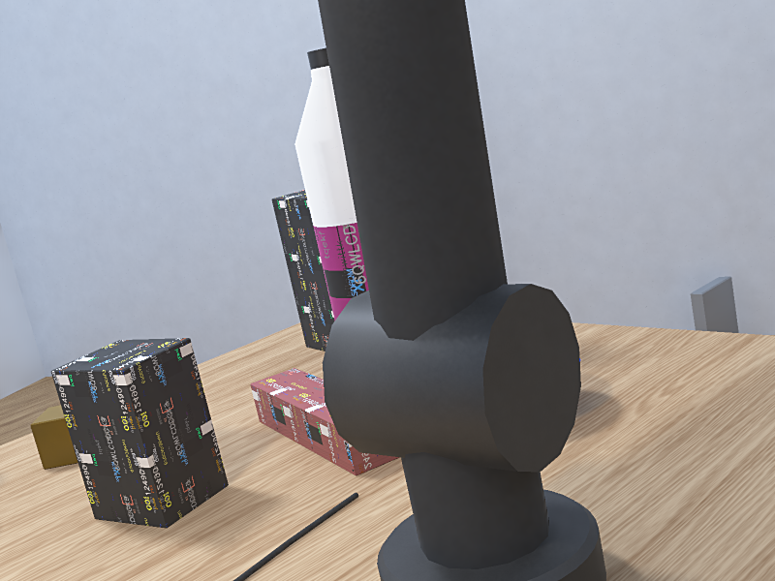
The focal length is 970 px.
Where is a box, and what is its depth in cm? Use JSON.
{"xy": [141, 430], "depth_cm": 67.5}
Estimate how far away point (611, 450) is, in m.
0.66
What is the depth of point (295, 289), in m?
1.07
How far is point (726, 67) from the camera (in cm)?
324.8
